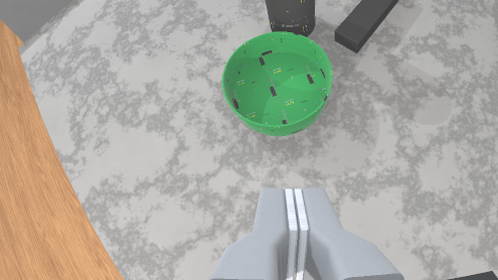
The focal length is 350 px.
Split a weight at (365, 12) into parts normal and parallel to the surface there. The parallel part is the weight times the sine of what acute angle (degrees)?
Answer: 0
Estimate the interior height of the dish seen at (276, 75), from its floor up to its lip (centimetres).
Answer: 3.7
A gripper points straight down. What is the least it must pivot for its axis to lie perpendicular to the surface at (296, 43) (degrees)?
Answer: 83
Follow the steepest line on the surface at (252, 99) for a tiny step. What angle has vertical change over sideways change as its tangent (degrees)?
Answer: 0
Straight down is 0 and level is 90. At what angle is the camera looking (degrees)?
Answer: 24
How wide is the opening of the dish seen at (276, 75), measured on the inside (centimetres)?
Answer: 13.1
